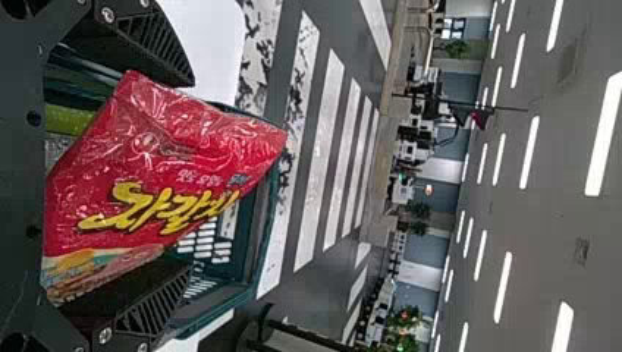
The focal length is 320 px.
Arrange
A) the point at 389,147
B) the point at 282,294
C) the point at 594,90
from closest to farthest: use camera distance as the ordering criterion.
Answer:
the point at 282,294
the point at 594,90
the point at 389,147

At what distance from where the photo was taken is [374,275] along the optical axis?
10927 mm

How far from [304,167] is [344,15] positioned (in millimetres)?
1648

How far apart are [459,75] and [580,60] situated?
991.6 cm

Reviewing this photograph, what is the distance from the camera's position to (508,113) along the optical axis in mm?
7566

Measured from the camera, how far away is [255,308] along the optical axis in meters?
2.521

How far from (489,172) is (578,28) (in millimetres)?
4591

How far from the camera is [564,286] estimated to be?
11.295 feet

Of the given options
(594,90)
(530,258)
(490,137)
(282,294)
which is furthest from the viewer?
(490,137)

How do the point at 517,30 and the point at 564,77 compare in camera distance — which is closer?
the point at 564,77

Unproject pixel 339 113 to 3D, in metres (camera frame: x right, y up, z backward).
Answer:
(0.331, 0.710, -3.709)

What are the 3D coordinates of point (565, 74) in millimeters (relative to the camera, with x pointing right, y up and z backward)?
(3640, 1441, -4509)

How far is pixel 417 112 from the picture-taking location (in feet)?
28.306

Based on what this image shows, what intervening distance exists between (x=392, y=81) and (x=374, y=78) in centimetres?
107.5

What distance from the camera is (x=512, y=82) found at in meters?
7.587

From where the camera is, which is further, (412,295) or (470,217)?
(412,295)

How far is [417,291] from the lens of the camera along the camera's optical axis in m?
13.348

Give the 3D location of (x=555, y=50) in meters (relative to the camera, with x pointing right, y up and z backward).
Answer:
(3.966, 2.019, -5.119)

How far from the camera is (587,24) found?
13.459ft

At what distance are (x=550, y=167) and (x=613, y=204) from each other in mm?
1739

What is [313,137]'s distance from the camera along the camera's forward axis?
3033 millimetres

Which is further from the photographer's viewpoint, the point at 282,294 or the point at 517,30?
the point at 517,30

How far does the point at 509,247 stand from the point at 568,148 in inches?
89.69
